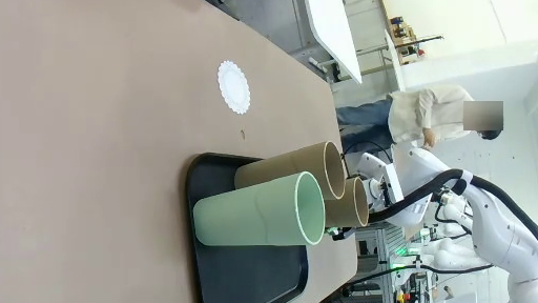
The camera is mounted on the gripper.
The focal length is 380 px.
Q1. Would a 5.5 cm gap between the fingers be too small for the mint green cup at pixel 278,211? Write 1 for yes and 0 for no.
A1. 1

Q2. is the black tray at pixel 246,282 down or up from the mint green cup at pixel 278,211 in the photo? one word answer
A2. Down

